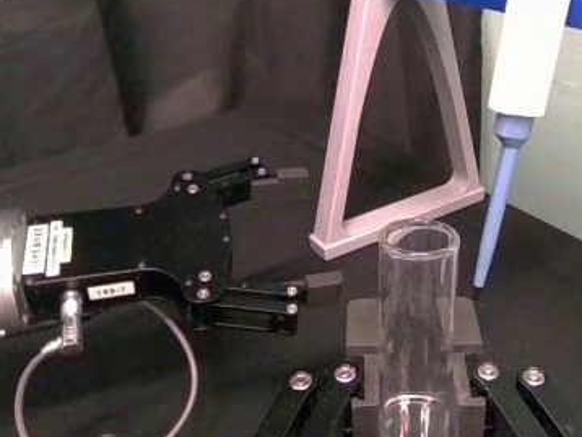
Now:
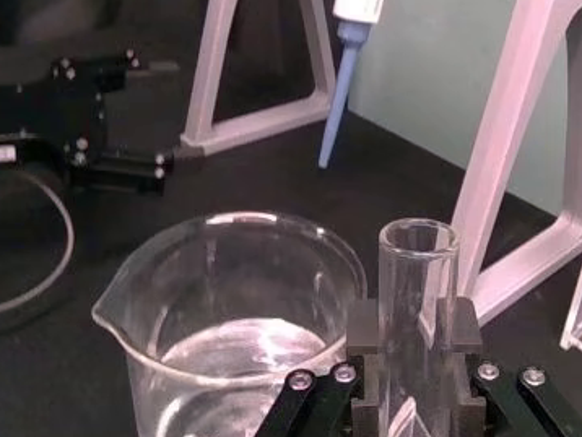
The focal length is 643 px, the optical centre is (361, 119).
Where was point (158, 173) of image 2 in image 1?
[290, 307]
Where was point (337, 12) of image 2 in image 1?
[494, 105]
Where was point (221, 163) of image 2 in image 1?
[356, 266]
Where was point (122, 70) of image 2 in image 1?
[248, 180]
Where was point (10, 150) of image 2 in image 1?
[128, 285]
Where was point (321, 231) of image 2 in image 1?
hidden
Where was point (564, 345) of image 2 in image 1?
out of view
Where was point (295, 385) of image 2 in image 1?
on the gripper
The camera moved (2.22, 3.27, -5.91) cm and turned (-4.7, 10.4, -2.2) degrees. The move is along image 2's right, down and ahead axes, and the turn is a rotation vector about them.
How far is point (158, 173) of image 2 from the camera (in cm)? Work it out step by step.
Match in image 1: (290, 307)
Lens distortion: small
Without the rotation = (290, 307) rotated by (4.7, -10.4, 2.2) degrees = (164, 252)
Parallax in y = 252 - 173 = 79 px
Pixels from centre = 252 - 119 = 133 px
Depth = (focal length × move down - pixels from centre × move ahead) / parallax = (643 × 3.27 - 133 × (-5.91)) / 79 = (2102.61 - (-786.03)) / 79 = 2888.64 / 79 = 36.6 cm
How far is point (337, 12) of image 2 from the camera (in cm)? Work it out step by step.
Match in image 1: (494, 105)
Lens distortion: small
Without the rotation = (494, 105) rotated by (4.7, -10.4, 2.2) degrees = (377, 56)
Parallax in y = 56 - 12 = 44 px
Pixels from centre = 56 - 119 = -63 px
Depth = (focal length × move down - pixels from centre × move ahead) / parallax = (643 × 3.27 - (-63) × (-5.91)) / 44 = (2102.61 - 372.33) / 44 = 1730.28 / 44 = 39.3 cm
